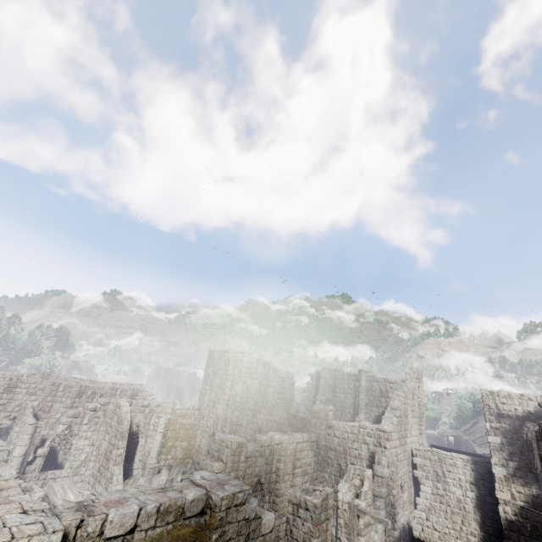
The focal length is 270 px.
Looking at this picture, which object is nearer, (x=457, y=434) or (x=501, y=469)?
(x=501, y=469)

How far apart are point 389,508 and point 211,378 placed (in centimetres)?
1988

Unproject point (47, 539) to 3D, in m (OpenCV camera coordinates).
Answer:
(-3.62, 4.34, 4.38)

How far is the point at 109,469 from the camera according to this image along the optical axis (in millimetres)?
19266

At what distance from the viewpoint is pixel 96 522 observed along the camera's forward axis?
5129 mm

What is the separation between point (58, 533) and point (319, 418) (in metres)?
19.7

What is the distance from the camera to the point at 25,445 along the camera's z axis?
58.4ft

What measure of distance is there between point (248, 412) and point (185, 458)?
325 inches

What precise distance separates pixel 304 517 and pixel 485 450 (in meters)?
41.4

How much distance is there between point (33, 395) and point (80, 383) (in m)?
4.56

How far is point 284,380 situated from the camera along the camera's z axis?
24.9 m

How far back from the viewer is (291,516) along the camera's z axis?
34.6 feet

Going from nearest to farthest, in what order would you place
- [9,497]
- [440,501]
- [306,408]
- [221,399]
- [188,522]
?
[9,497], [188,522], [440,501], [221,399], [306,408]

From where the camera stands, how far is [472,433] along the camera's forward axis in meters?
44.9

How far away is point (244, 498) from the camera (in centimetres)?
747

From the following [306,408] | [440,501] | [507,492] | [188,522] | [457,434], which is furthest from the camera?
[457,434]

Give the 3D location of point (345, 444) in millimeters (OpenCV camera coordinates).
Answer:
(5396, 12611, 19734)

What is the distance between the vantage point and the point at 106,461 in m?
19.9

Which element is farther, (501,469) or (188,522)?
(501,469)

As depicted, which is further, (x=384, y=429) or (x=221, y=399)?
(x=221, y=399)

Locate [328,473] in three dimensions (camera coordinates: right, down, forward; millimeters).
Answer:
(4146, 14711, 19656)

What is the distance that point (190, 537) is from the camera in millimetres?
6434

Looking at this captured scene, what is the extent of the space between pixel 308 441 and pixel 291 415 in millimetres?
3759
